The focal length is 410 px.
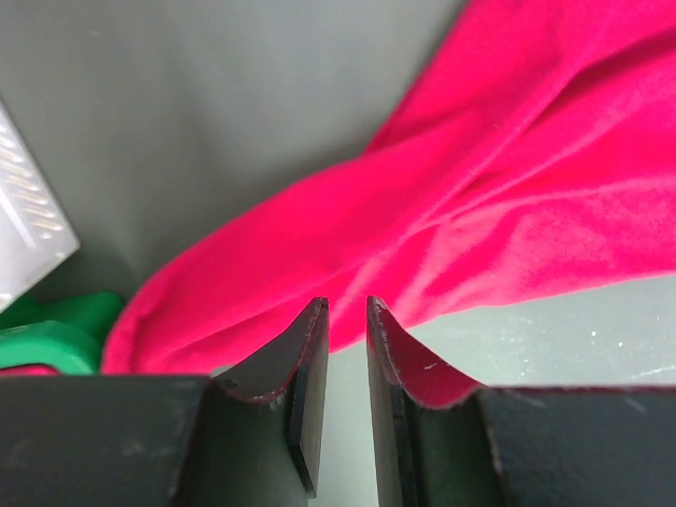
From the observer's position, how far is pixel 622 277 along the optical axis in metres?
0.220

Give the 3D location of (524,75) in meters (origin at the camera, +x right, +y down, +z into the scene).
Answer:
(0.070, -0.069, 0.157)

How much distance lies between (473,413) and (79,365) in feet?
0.553

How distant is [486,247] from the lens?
20.8 centimetres

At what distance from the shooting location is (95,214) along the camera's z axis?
19.4cm

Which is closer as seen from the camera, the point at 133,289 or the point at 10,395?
the point at 10,395

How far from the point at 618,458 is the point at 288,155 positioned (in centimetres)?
17.5

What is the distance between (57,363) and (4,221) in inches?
2.36

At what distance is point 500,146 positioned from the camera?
0.152 metres

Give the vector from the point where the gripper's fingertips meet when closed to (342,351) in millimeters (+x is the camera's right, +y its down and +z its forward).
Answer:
(-1, 37, 88)

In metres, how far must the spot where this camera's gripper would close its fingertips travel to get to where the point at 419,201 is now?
0.054

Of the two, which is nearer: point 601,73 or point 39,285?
point 601,73

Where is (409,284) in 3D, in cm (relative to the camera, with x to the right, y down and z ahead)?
(3.4, 1.6, 21.1)

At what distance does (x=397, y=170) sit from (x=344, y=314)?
0.273 feet

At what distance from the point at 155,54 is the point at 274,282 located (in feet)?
0.345

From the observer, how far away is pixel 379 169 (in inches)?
6.83

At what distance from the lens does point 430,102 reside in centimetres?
17.4

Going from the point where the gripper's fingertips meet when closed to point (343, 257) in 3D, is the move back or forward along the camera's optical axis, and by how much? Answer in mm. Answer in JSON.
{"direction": "forward", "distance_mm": 23}

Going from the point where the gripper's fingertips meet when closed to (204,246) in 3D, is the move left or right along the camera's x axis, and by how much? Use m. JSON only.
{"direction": "left", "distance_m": 0.057}

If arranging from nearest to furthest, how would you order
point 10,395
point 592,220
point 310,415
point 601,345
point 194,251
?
point 10,395 < point 310,415 < point 194,251 < point 592,220 < point 601,345

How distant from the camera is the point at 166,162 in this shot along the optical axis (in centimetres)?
18.6

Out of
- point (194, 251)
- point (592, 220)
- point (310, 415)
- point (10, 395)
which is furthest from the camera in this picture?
point (592, 220)

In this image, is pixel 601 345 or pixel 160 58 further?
pixel 601 345

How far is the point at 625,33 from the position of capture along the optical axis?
0.547ft

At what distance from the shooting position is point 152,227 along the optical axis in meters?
0.199

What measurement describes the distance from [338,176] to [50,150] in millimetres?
128

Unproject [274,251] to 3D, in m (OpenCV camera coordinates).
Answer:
(-0.029, -0.001, 0.171)
